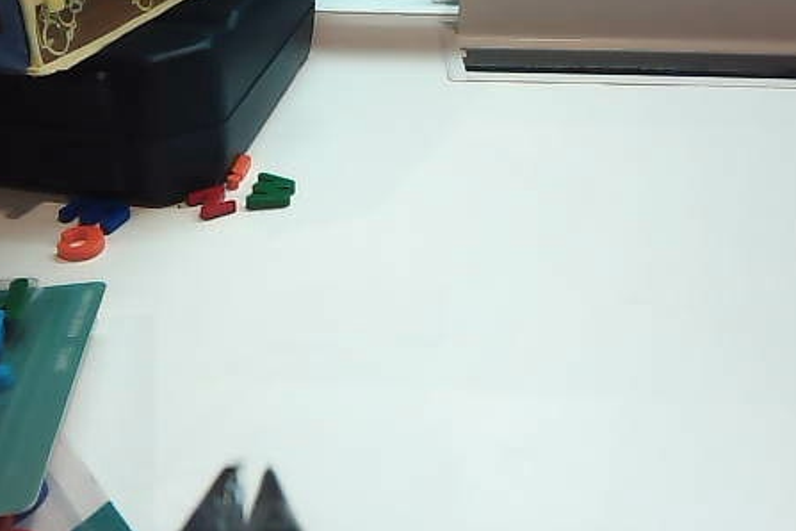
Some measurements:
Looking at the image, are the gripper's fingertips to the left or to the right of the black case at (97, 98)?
right
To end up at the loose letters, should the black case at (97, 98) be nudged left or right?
right
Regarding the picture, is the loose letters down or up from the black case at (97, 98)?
down
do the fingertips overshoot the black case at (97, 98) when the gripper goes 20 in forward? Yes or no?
yes
